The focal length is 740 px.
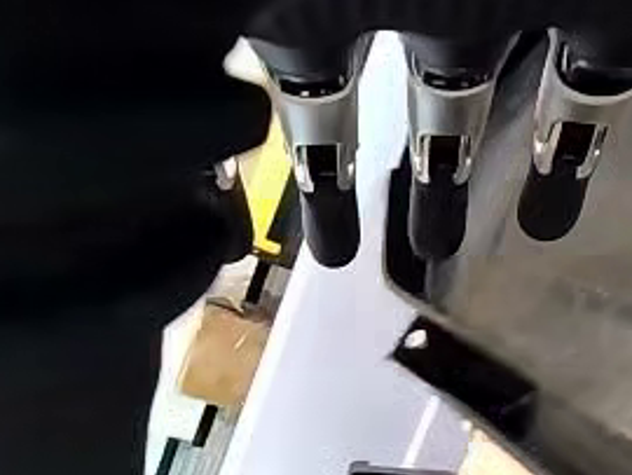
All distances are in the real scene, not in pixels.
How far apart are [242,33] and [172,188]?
0.042 ft

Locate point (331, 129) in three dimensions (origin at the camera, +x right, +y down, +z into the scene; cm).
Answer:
(0.3, -2.0, 14.9)

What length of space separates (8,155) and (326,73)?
0.083 meters

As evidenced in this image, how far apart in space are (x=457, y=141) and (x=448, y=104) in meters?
0.012

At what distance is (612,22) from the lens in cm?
8.4

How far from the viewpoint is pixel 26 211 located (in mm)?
54

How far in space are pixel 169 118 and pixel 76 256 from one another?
0.48 inches

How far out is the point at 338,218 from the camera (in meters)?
0.166

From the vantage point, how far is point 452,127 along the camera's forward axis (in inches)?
5.76

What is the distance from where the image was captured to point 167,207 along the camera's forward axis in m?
0.061

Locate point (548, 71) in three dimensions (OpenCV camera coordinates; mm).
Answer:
(38, -27, 124)

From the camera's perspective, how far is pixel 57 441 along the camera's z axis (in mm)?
62

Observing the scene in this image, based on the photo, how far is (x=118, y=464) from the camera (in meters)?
0.068

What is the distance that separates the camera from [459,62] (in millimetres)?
122

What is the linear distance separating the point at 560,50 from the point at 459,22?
3.5cm

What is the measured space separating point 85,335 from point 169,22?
0.024 metres

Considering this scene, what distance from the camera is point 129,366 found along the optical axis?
63 mm

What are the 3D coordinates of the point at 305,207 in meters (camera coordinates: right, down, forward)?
(-0.002, -0.006, 0.168)
